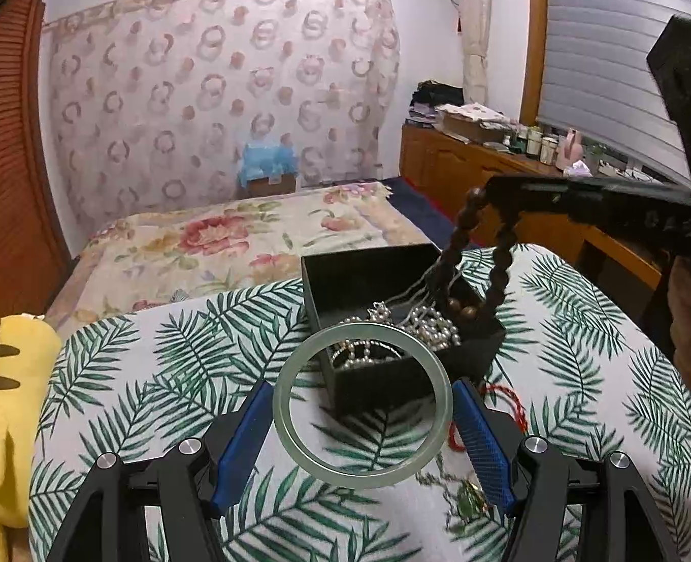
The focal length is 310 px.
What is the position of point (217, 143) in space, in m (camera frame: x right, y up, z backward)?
(-0.809, 0.868, -1.709)

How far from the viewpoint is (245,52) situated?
144.9 cm

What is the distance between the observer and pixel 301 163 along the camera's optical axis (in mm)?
1983

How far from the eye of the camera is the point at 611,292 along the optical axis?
45.34 inches

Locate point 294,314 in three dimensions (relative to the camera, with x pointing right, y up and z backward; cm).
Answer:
(-4.8, -3.1, -29.3)

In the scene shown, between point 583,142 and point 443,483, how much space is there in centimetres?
188.7

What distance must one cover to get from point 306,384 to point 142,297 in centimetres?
74.2

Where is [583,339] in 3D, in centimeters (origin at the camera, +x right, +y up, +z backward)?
(25.9, -5.9, -26.5)

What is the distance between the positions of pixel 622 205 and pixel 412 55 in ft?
7.692

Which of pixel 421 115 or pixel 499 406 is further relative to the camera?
pixel 421 115

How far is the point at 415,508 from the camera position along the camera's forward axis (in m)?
0.149

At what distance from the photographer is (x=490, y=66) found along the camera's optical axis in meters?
1.602

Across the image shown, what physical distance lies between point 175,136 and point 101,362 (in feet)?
6.018

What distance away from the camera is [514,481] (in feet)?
0.189

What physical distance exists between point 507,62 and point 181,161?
7.145 feet

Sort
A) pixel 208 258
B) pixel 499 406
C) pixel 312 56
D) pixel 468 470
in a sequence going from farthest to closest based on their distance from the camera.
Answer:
pixel 312 56, pixel 208 258, pixel 499 406, pixel 468 470

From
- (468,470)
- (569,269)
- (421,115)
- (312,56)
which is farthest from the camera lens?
(421,115)

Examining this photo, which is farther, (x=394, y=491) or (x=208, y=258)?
(x=208, y=258)

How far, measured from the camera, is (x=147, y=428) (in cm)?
18.3

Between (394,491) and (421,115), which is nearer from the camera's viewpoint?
(394,491)

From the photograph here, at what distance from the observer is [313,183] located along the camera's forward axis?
6.803ft

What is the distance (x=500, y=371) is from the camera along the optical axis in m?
0.237

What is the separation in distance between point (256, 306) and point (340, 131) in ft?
6.357
